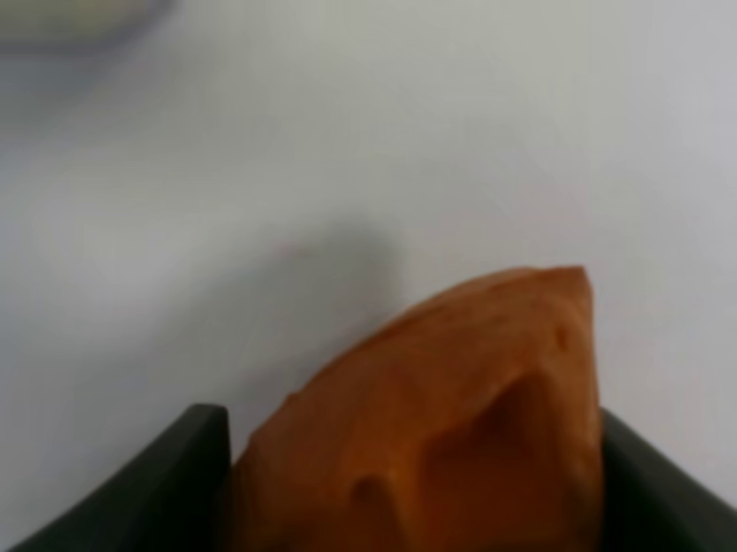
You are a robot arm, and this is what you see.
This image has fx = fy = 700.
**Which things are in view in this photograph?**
An orange-brown object, two dark gripper fingers, a pale surface and part of a blurred yellowish object are in view.

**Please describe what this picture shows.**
The picture is a blurred close-up of an orange-brown object with recessed areas between dark gripper fingers, above a pale surface, with part of a yellowish object in the upper left corner.

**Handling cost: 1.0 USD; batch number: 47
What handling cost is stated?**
1.0 USD

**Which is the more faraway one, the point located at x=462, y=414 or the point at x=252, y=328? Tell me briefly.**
The point at x=252, y=328, I'd say.

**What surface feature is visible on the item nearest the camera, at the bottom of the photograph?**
Darker, recessed hollows

